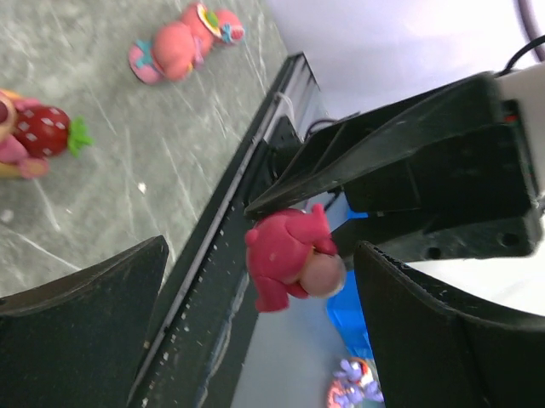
How much reach is still needed along the approach axis to get level with the strawberry toy at (46, 131)? 0.070 meters.
Which side of the fingers is the pink bear toy at (180, 46) on, and how far over? 0.076 meters to the left or so.
After going 0.3 meters forward, am I still short of the pink bear toy at (180, 46)? Answer yes or no. No
Compute the lateral displacement of the strawberry toy at (46, 131) from the center of the fingertips. For the strawberry toy at (46, 131): 0.123 meters to the left.
